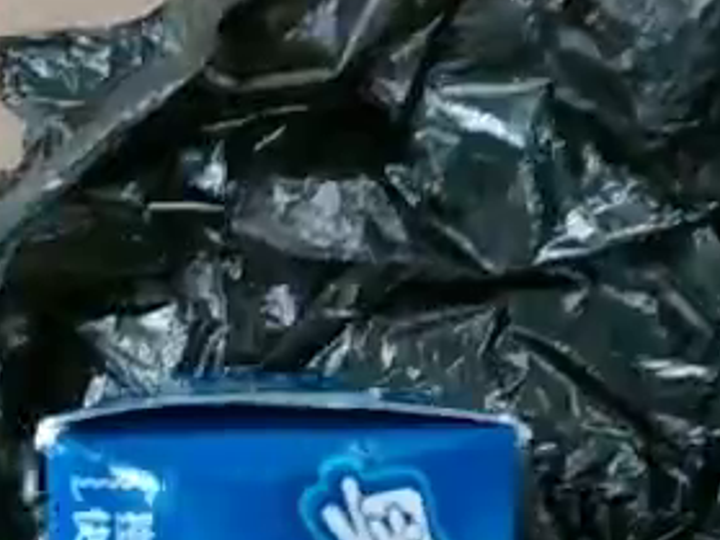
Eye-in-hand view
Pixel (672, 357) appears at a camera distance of 245 millimeters.
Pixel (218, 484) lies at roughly 87 millimeters from the camera.
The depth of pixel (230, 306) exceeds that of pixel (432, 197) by 64 millimeters.
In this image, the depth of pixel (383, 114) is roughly 232 millimeters.
